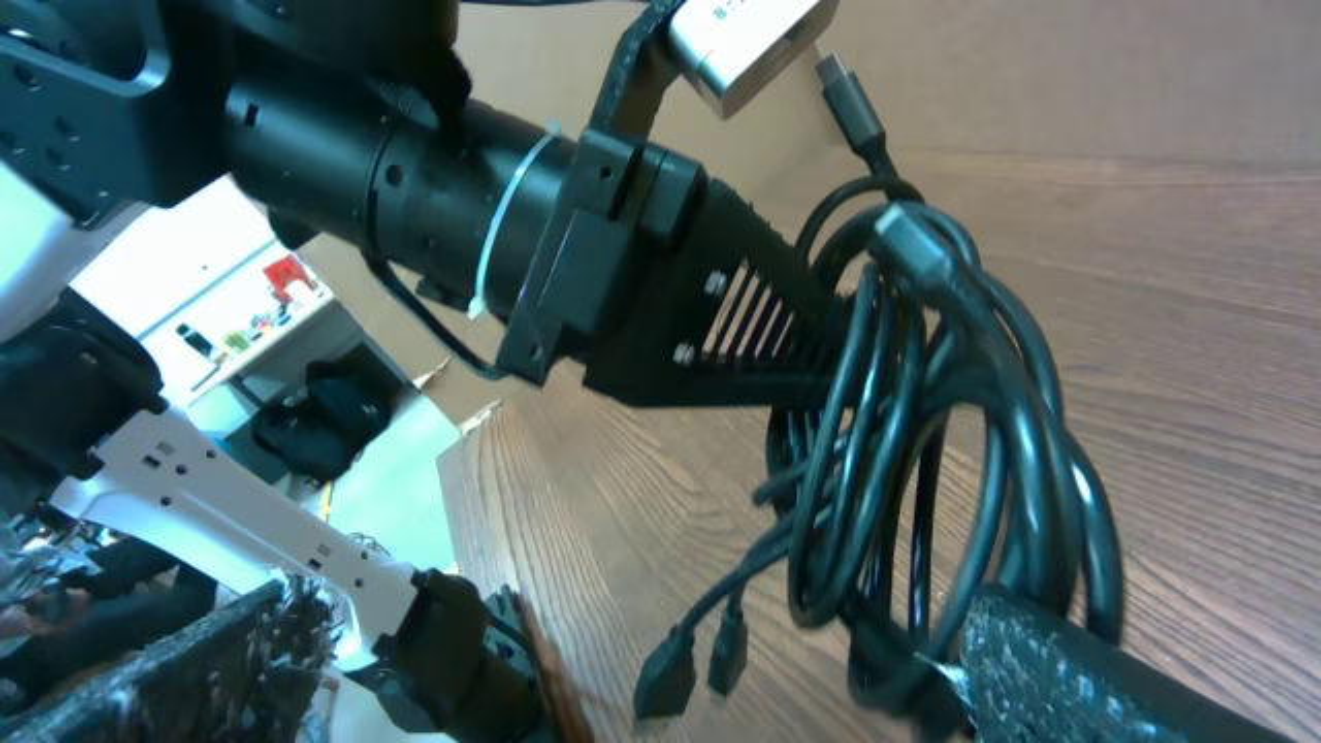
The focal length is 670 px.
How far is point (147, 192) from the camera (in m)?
0.191
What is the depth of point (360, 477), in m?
3.297
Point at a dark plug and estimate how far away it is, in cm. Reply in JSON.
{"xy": [841, 85], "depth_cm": 20.1}
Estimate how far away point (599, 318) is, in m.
0.162
